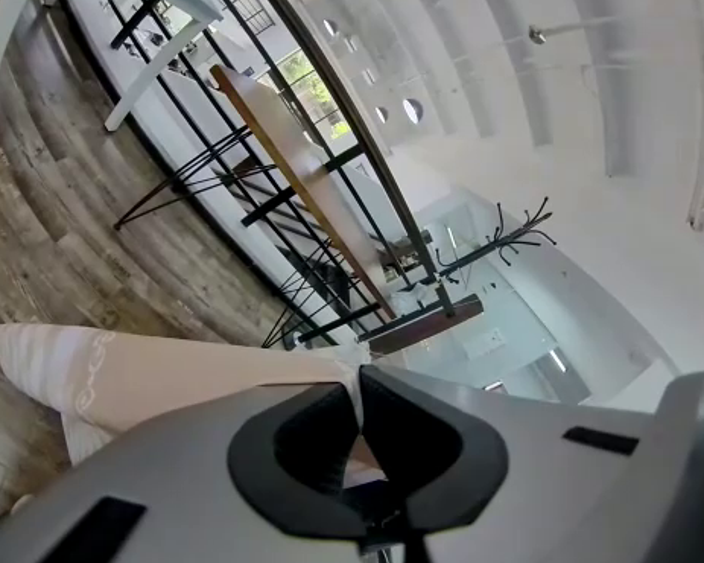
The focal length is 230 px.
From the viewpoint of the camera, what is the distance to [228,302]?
42.75 inches

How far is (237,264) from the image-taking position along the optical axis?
126.4 centimetres

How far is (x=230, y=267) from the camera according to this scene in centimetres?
119.9

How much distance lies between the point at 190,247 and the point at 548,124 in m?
3.741

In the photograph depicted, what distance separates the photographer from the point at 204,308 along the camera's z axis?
941 millimetres

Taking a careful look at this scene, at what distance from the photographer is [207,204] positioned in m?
1.138

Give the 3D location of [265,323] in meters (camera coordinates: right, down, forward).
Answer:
(-0.489, 0.242, 1.260)

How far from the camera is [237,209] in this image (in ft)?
4.412

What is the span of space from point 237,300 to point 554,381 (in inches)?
141.98

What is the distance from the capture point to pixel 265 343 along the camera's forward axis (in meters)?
1.184

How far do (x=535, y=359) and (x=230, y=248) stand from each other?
3746 mm

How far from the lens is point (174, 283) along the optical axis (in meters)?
0.840

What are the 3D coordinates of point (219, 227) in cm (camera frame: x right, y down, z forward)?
(-76.0, -29.7, 119.1)

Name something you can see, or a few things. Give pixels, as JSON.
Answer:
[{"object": "cloth", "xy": [177, 379]}]
